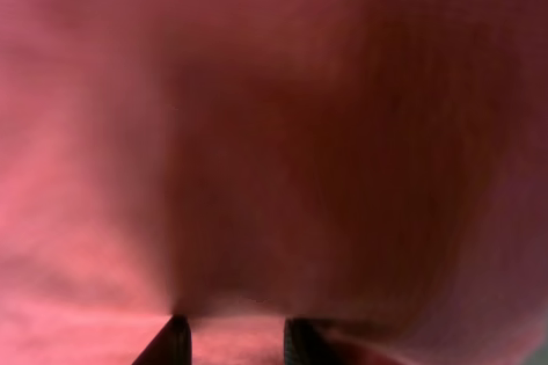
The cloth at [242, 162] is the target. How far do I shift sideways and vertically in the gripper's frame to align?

0.2 cm right; 4.5 cm up

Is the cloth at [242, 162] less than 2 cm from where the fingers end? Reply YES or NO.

NO

